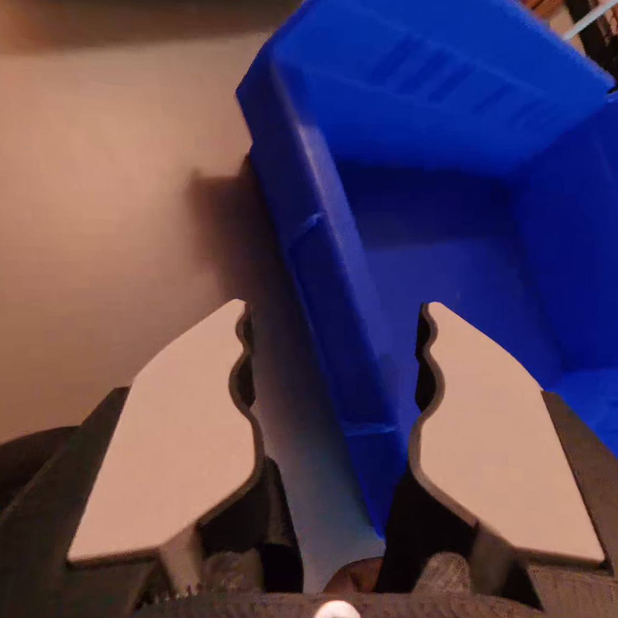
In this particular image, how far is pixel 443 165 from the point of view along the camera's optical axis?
29.5 centimetres

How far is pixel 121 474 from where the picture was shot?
0.240 ft

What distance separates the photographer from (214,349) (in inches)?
4.12

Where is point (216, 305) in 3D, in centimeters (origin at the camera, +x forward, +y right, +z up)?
(17.3, -3.5, 0.1)

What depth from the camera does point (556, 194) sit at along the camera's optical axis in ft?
1.111

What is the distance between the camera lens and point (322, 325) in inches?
6.30

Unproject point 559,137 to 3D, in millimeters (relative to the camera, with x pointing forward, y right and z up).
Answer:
(329, 196, 132)

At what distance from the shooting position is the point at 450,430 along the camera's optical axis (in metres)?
0.079

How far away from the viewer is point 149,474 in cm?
7.3

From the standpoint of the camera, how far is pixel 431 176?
0.969ft

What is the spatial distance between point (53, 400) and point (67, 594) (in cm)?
8.7

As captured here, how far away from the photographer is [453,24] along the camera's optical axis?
0.175m

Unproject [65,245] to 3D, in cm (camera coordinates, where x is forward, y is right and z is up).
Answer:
(14.7, -7.8, 2.0)
